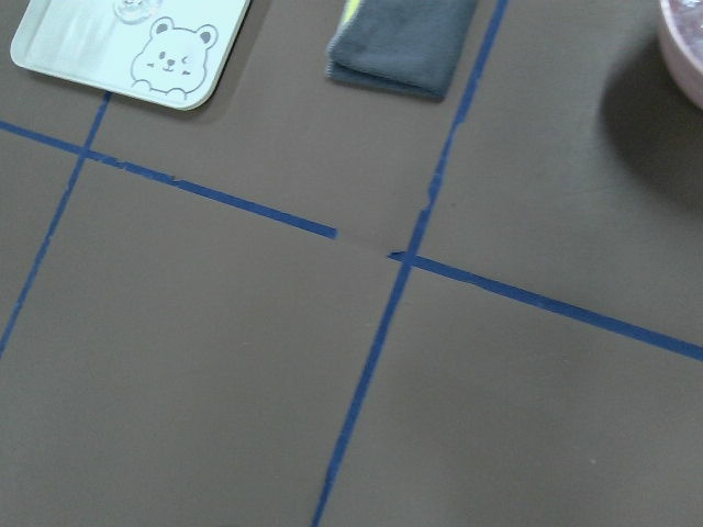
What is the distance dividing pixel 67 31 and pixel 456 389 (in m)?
0.617

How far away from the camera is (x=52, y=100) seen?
0.607 m

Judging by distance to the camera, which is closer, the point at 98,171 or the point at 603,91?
the point at 603,91

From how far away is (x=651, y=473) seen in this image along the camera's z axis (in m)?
0.360

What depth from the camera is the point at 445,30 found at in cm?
46.3

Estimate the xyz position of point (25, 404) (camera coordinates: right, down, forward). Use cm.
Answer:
(-34.1, 14.9, 52.7)

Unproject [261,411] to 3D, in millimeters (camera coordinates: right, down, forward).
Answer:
(-81, 133, 453)

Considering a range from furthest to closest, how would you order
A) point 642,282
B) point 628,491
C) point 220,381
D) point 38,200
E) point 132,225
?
point 38,200 → point 132,225 → point 220,381 → point 642,282 → point 628,491

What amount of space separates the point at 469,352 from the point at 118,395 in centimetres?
34.1

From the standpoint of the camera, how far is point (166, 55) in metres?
0.568

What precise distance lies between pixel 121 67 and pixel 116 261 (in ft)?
0.756

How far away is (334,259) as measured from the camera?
1.517 ft

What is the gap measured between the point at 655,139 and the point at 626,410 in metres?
0.213

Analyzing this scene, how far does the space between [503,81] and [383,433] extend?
1.055 feet

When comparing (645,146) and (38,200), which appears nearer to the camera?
(645,146)

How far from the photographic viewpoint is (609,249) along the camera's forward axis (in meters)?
0.398

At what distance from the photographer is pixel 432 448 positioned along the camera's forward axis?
0.406 meters

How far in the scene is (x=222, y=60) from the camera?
54.3cm

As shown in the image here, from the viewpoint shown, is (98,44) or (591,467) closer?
(591,467)

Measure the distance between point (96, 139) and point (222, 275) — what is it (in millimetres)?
237

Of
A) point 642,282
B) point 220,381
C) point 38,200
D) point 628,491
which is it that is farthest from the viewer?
point 38,200

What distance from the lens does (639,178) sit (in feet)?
1.318

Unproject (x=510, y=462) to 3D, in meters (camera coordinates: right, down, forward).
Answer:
(0.120, 0.154, 0.388)
